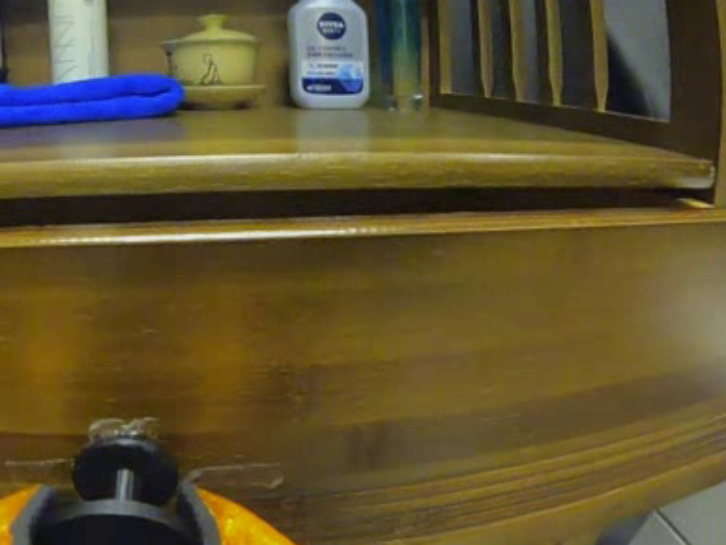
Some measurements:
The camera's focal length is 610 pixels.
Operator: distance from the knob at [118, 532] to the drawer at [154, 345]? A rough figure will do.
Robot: Around 5 centimeters, point to point.
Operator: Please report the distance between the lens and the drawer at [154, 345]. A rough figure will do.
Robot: It's 14 centimeters away.
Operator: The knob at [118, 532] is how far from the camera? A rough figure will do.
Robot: The depth is 10 centimeters.
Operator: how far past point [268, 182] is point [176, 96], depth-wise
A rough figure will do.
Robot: Depth difference is 17 centimeters.
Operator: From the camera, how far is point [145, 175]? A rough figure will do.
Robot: Its depth is about 19 centimeters.
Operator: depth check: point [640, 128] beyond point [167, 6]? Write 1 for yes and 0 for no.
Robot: 0
